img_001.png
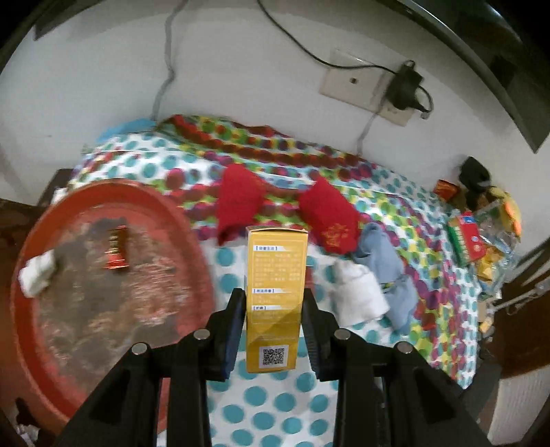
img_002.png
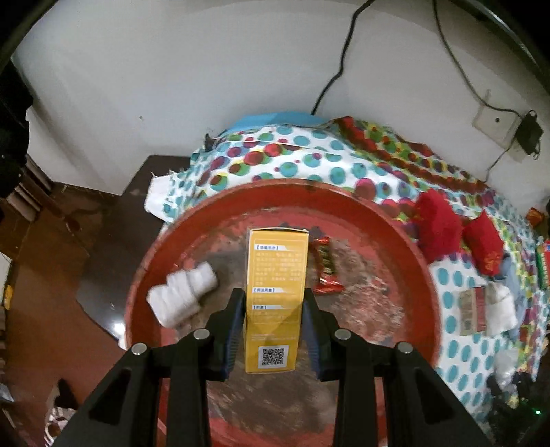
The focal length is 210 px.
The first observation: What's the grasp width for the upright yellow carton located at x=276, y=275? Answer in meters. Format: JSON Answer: {"estimate_m": 0.03}
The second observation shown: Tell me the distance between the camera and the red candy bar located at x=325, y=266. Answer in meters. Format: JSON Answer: {"estimate_m": 0.20}
